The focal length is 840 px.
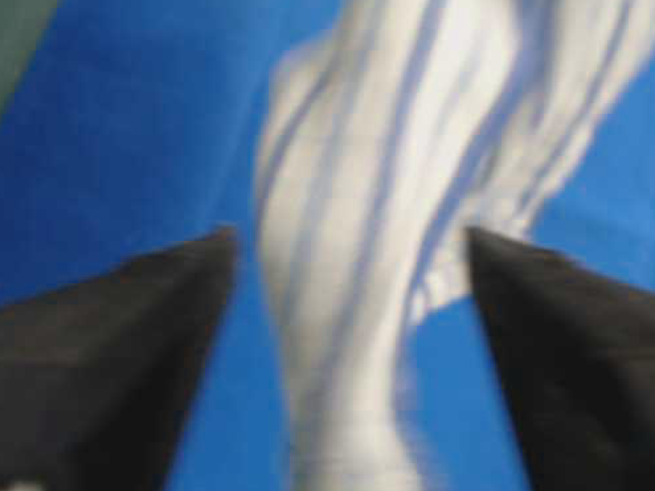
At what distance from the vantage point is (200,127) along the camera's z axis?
565 mm

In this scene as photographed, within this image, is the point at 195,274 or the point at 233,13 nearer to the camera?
the point at 195,274

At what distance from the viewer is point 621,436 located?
0.300 ft

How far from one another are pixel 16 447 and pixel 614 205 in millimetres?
510

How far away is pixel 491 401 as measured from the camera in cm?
50.1

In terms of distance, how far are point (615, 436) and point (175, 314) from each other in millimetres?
68

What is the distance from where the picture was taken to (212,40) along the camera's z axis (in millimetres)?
597

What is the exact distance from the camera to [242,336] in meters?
0.50

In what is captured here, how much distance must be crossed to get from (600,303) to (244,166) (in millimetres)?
456

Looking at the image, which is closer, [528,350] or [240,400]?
[528,350]

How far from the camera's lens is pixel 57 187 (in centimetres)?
54.2

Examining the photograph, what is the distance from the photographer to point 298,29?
1.973 ft

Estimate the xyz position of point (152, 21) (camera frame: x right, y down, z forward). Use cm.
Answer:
(-12.6, -16.1, 60.3)

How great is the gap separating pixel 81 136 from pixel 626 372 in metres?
0.52

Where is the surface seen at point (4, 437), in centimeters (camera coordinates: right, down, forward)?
(-3.5, 2.1, 9.1)

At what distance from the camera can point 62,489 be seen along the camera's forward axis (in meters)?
0.10

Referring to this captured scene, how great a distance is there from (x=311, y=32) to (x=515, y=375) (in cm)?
49.6

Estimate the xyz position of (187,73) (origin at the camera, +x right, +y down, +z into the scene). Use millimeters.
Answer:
(-98, -120, 584)

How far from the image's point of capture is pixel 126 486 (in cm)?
12.5

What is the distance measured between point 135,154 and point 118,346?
464mm

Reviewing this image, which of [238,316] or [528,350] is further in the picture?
[238,316]
